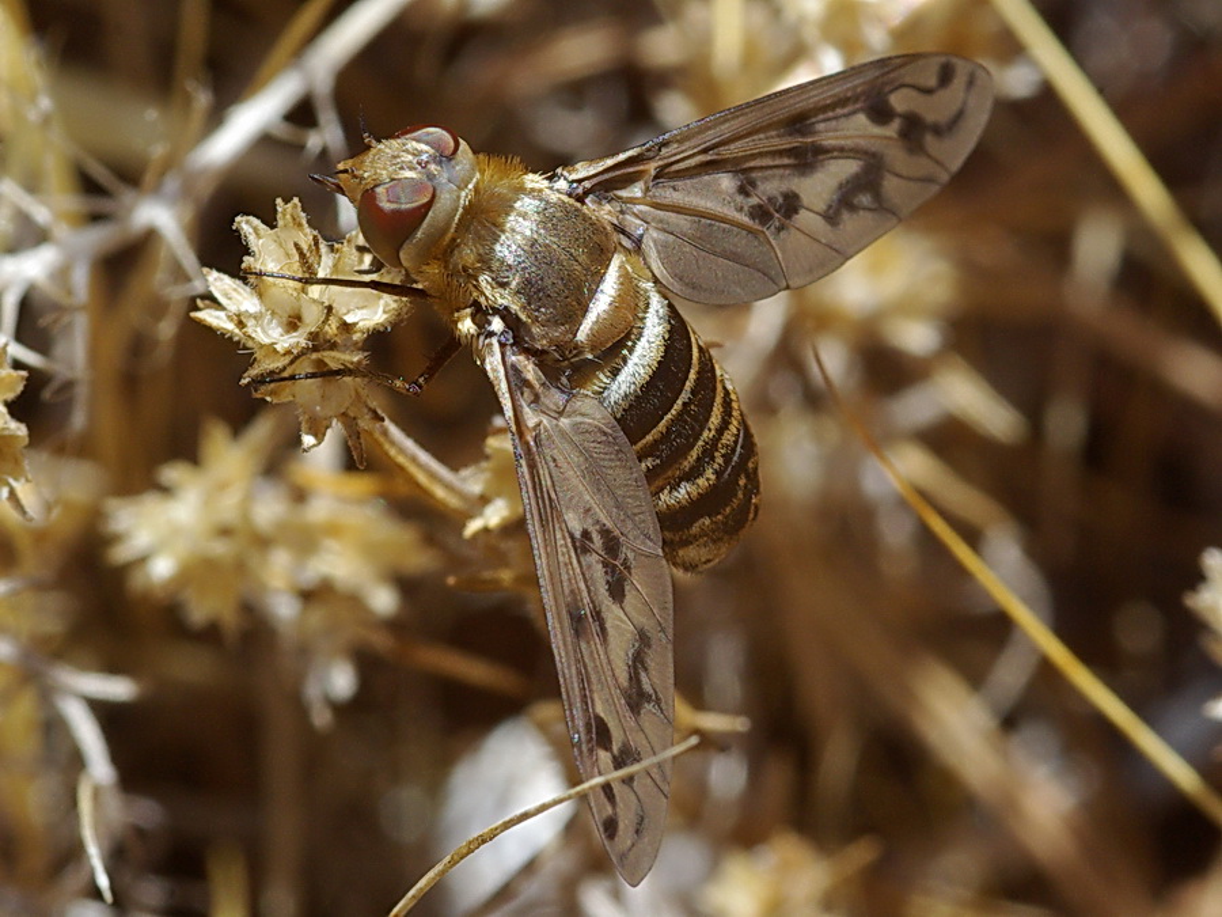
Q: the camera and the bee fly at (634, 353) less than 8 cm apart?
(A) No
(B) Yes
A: B
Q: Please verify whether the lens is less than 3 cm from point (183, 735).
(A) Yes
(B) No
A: B
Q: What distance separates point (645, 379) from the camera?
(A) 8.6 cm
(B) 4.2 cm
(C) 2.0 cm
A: B
